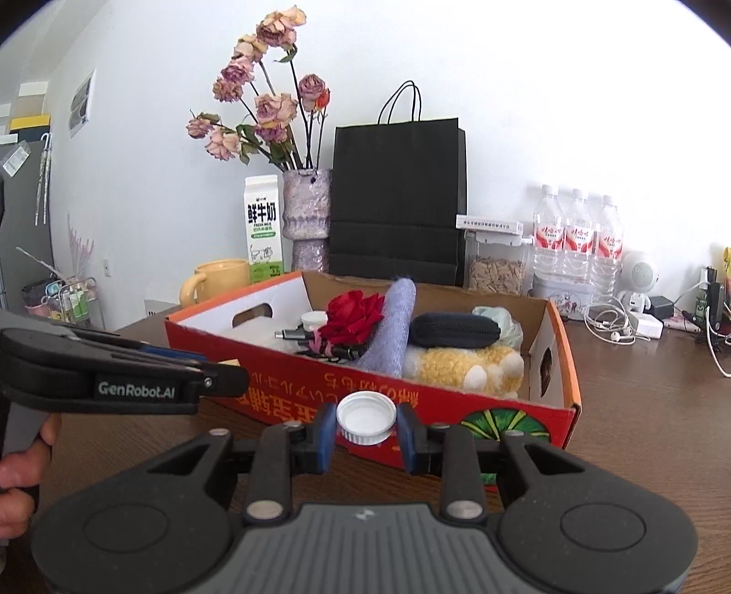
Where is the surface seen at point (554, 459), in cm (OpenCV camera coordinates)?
(4.8, 3.3, 7.2)

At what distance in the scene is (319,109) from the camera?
46.4 cm

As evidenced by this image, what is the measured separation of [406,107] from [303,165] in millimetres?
251

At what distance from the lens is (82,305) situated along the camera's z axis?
4.082 ft

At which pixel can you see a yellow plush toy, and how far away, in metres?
[462, 366], 0.219 metres

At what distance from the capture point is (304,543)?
4.7cm

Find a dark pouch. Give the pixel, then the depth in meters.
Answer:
[453, 330], 0.248 meters

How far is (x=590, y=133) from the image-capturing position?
471 millimetres

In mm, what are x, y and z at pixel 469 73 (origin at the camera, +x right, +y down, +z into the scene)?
(210, -524, 524)

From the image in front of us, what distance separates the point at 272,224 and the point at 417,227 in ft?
0.955

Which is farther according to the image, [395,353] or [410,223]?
[410,223]

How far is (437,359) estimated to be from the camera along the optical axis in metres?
0.231

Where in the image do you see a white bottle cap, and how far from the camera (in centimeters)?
[367, 417], 14.7 centimeters

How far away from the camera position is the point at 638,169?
1.478ft

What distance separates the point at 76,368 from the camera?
68 millimetres

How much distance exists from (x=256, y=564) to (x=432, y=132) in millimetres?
618

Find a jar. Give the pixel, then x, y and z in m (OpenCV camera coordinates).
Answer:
[496,274], at (0.219, -0.093, 0.540)

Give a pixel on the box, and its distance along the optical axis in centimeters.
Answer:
[462,407], 17.0 centimeters

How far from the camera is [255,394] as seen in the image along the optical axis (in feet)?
0.786

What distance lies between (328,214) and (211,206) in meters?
0.477

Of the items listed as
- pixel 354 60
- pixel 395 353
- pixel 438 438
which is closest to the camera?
pixel 438 438

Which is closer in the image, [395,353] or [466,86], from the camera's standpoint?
[395,353]
